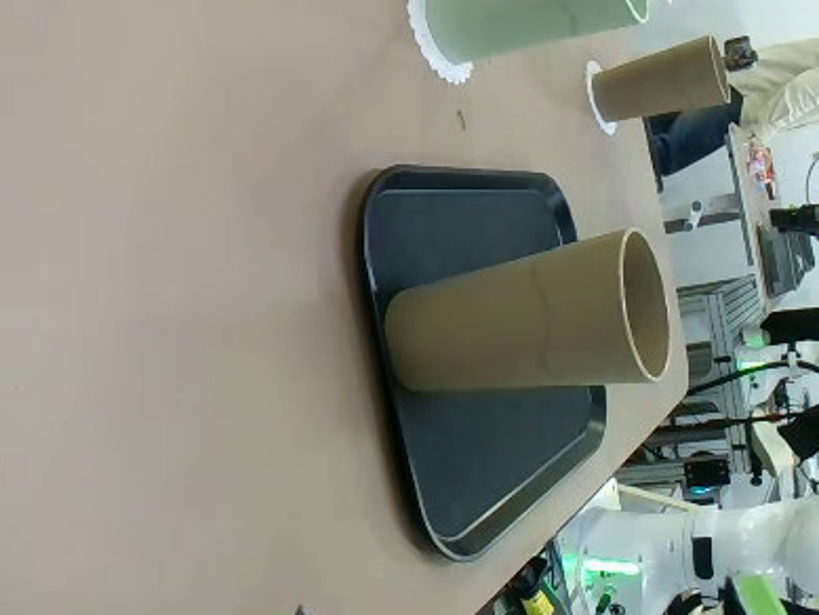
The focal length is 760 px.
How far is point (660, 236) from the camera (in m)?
1.125
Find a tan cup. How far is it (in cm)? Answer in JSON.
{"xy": [527, 312], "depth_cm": 40.7}
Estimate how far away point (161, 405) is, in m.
0.304
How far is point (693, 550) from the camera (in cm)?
93.3
